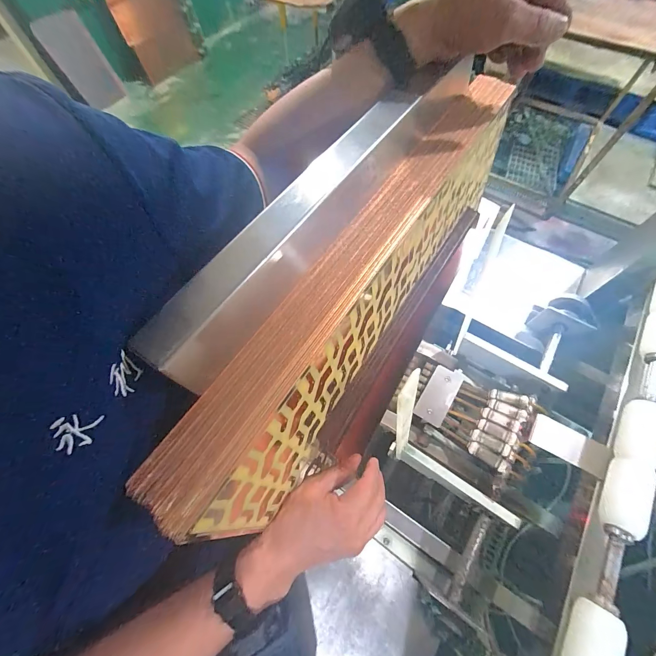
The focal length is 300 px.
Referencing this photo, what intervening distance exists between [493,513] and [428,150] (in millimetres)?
537

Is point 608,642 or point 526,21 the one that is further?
point 608,642

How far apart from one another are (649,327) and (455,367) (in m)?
0.302

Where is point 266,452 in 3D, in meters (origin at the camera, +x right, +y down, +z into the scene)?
(-0.048, 0.098, 0.232)

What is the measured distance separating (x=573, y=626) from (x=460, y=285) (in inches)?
22.92

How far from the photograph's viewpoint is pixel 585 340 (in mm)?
653

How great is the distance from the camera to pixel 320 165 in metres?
0.258

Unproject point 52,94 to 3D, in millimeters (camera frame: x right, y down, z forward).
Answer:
(-147, -125, 158)

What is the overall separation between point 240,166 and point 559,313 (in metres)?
0.683

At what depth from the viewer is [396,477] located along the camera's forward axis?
2.086 feet

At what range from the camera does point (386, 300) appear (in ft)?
1.067

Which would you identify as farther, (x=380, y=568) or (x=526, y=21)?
(x=380, y=568)

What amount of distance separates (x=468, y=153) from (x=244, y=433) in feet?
1.267

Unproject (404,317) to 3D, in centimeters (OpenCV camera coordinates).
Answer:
(10.0, -1.3, 38.6)

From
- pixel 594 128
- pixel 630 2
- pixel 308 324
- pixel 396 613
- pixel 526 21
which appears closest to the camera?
pixel 308 324

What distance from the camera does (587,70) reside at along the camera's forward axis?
1741 mm

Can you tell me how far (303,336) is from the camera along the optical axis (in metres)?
0.240

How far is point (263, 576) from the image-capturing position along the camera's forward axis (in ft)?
0.923

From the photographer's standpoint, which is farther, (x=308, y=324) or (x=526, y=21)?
(x=526, y=21)

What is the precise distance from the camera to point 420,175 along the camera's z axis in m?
0.322

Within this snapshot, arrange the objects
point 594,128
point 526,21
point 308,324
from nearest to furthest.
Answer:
1. point 308,324
2. point 526,21
3. point 594,128

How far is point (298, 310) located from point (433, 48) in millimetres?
311

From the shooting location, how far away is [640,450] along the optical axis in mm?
385
